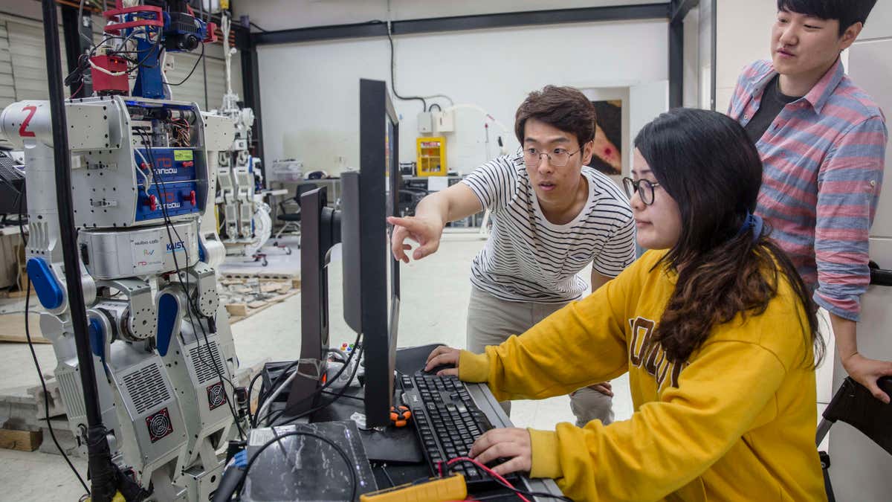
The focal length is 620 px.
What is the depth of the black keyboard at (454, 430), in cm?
115.3
